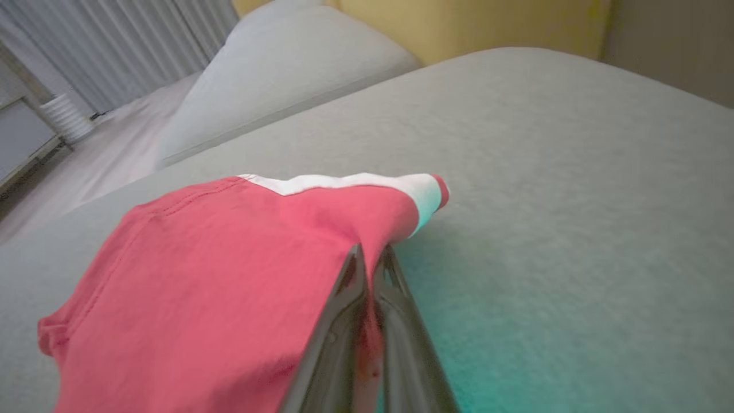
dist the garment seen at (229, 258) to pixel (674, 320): 7.3 inches
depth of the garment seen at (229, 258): 4.8 inches
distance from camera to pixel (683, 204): 5.4 inches
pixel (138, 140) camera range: 73.9 inches
